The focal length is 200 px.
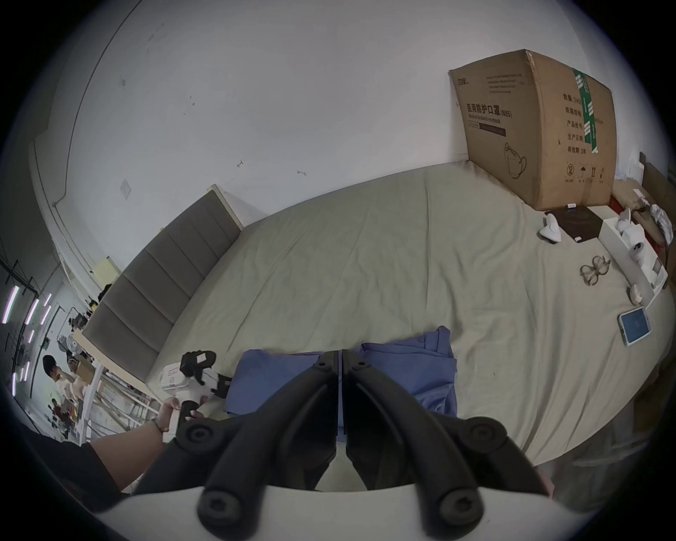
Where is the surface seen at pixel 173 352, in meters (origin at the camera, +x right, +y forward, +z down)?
(-0.646, 0.568, 0.319)

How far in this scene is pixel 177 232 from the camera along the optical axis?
0.815 m

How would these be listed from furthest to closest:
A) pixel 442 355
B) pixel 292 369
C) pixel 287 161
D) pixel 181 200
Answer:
pixel 181 200, pixel 287 161, pixel 292 369, pixel 442 355

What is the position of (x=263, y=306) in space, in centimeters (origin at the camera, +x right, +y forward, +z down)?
(-21.5, 54.9, 10.3)

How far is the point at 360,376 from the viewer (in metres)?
0.078

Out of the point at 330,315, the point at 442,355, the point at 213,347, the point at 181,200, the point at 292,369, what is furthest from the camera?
the point at 181,200

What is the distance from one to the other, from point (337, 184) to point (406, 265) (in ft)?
2.598

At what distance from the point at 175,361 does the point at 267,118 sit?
1.202m

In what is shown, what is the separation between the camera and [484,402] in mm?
198

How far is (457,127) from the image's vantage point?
0.734 metres

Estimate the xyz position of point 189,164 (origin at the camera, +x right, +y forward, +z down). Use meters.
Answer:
(-1.018, 0.999, -0.730)

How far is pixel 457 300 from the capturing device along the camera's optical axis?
340mm

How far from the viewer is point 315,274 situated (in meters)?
0.563

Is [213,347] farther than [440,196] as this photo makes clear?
No

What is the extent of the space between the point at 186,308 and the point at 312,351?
0.792 meters

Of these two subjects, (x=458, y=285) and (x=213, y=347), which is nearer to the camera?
(x=458, y=285)

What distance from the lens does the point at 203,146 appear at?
0.918 meters

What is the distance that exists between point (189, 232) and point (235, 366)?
85.7cm

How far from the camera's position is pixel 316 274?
56.4 centimetres

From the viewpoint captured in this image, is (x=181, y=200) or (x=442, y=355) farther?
(x=181, y=200)

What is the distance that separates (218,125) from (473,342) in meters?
1.462

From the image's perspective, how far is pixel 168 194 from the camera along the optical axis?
1.155m

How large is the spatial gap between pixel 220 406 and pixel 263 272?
0.473 m
